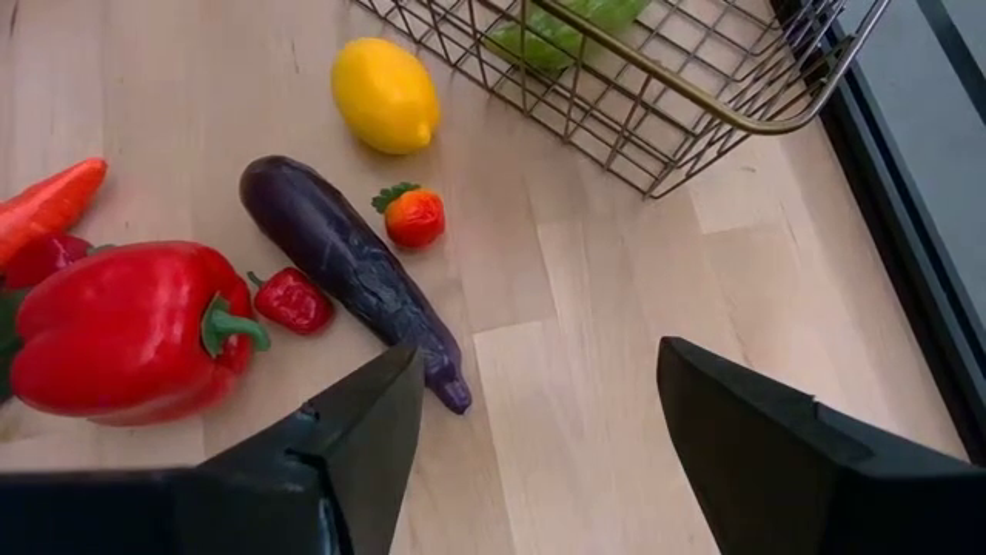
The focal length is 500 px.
- the purple eggplant seen at (348,270) maximum length: 150 millimeters
- grip width for the yellow lemon seen at (385,94): 56 millimeters
- the yellow lemon seen at (385,94) / the small red chili seen at (291,301) distance: 117 millimeters
- the small strawberry seen at (410,216) width, estimated: 32 millimeters
- nearer item, the small strawberry seen at (410,216) vs the red bell pepper seen at (131,327): the red bell pepper
- the purple eggplant seen at (348,270) width: 35 millimeters
